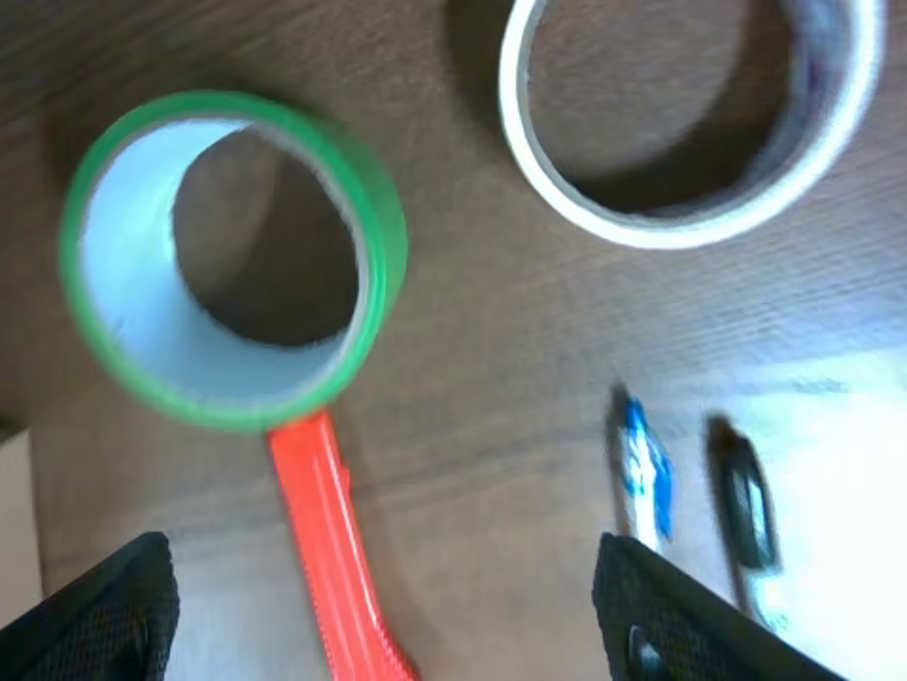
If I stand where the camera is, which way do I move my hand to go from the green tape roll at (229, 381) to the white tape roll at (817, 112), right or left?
right
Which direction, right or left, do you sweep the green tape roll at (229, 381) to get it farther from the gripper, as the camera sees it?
left
